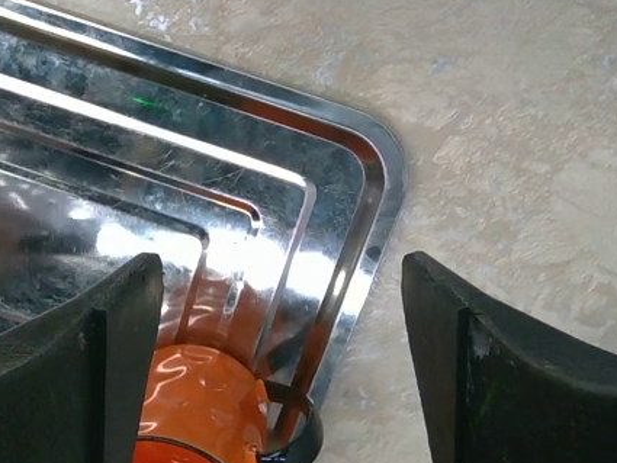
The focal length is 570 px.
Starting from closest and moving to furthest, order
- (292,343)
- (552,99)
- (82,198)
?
(552,99) → (82,198) → (292,343)

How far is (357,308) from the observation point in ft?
0.991

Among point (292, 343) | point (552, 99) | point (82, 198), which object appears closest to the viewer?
point (552, 99)

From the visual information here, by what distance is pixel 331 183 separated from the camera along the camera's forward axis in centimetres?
29.0

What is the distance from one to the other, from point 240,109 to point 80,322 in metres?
0.198

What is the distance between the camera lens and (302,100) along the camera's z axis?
0.885 feet

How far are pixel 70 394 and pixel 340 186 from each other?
0.707 feet

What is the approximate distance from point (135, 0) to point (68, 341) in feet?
0.735

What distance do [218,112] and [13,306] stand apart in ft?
0.538

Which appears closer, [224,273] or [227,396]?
[227,396]

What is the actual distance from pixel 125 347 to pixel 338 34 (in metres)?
0.199

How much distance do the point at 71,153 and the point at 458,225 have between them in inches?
7.99

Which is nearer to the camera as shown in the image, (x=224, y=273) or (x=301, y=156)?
(x=301, y=156)

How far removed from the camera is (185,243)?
0.303 meters

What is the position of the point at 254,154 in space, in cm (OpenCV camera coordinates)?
(-2.7, -3.9, 28.6)

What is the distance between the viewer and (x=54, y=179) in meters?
0.294

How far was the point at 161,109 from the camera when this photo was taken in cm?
28.1

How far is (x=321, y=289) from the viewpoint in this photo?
0.308m

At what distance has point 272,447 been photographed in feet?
1.093

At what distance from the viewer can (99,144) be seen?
288mm

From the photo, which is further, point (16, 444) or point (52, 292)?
point (52, 292)

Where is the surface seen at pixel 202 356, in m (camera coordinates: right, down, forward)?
(-0.057, 0.067, 0.307)

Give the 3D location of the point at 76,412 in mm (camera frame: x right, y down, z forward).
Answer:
(-37, 29, 90)
